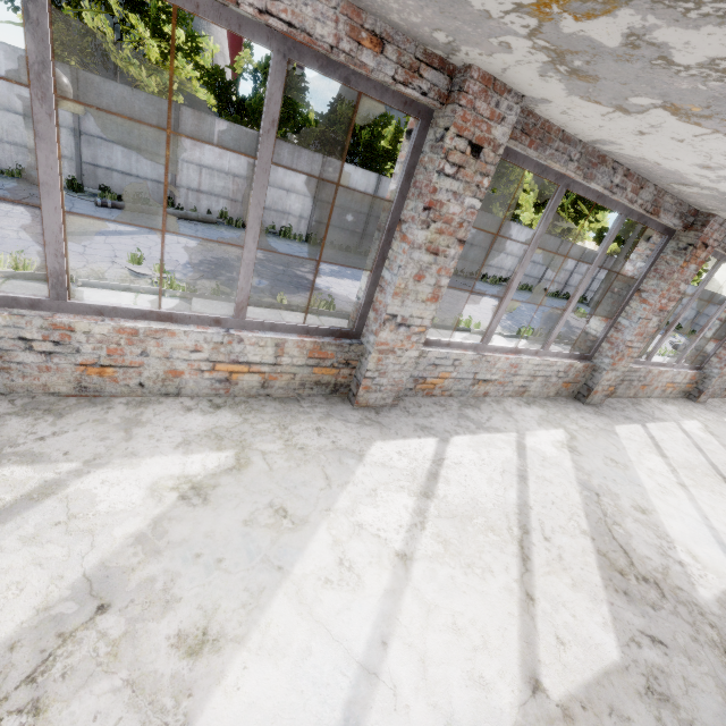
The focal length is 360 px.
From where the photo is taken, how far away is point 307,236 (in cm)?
1694

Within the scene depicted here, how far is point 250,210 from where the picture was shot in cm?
291

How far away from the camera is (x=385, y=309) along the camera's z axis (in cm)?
360

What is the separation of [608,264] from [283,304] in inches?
1147

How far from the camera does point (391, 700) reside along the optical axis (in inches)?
73.6

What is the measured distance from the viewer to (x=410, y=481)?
3.32 metres

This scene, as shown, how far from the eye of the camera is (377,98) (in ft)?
9.33

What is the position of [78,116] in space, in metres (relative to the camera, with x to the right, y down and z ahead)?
(-9.78, -8.49, 12.49)

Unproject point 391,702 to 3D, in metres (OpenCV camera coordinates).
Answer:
(0.15, 1.74, 1.86)

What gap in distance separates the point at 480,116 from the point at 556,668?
395cm

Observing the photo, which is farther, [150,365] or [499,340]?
[499,340]

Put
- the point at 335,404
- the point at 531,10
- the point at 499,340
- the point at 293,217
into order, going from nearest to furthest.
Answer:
the point at 531,10, the point at 335,404, the point at 499,340, the point at 293,217

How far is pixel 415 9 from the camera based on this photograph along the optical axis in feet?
7.21

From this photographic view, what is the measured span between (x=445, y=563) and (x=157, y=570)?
6.25 ft

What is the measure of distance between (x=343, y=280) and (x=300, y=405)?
10.0 m

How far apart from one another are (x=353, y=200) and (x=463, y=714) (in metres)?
18.7

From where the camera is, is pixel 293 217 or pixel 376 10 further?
pixel 293 217

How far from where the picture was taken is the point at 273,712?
5.56 ft

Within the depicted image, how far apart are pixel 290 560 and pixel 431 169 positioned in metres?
3.18

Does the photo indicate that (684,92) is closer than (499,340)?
Yes

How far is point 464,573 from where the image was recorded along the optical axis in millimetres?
2650

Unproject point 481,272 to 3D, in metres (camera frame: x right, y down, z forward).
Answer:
(7.44, -5.66, 22.80)

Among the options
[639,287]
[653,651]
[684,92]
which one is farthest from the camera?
[639,287]
